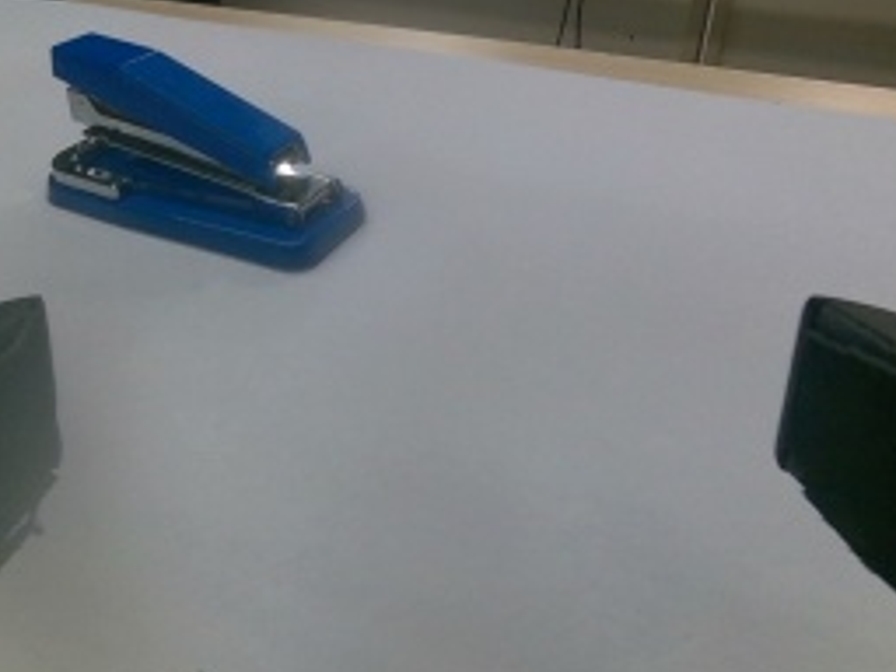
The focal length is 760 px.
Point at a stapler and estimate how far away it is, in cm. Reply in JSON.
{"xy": [183, 169], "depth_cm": 28.9}
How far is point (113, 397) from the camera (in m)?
0.218
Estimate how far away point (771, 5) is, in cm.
131.3
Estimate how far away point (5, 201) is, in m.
0.323
